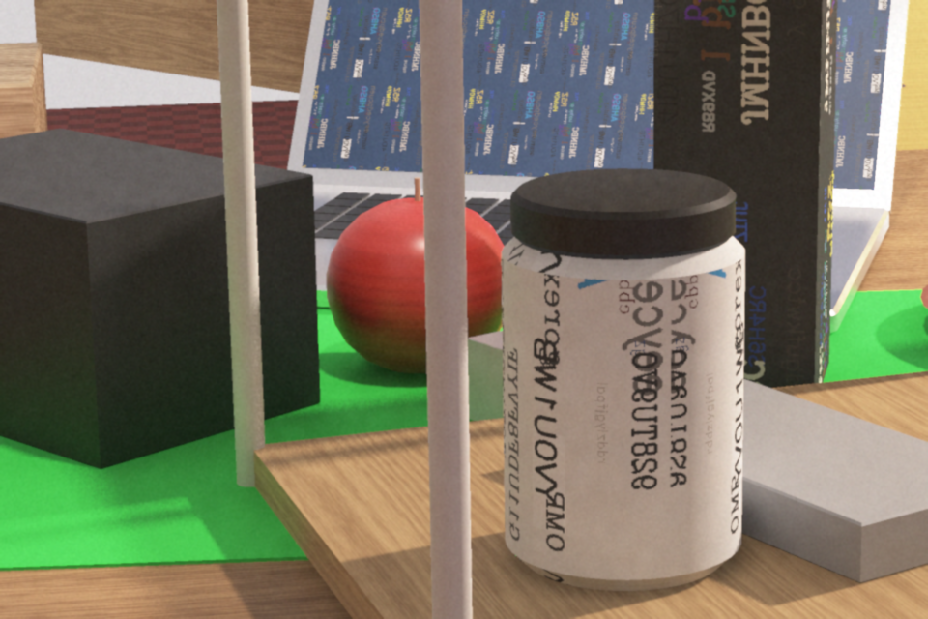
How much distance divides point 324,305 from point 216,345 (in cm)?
20.3

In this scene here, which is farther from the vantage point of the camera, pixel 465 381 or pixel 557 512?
pixel 557 512

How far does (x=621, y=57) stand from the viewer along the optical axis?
4.557 feet

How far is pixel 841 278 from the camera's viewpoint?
3.846 feet

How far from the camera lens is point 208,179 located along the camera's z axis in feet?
3.254

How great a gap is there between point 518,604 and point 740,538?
0.082 meters

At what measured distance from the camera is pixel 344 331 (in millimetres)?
1050

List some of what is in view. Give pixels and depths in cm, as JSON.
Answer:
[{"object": "box", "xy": [141, 296], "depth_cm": 94.3}]

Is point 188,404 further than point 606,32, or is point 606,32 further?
point 606,32

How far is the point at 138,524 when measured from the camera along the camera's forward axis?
88.1 centimetres

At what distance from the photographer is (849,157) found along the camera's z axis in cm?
133.8

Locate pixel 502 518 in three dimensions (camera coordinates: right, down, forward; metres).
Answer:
(0.013, 0.072, 0.837)

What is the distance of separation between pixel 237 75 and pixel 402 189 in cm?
51.6

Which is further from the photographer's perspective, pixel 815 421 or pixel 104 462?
pixel 104 462

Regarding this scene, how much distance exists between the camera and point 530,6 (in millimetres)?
1413

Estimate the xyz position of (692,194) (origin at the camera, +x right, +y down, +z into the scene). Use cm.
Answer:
(7.2, -3.6, 76.0)

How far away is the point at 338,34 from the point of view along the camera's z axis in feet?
4.716

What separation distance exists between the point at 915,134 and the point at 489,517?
1.623 meters
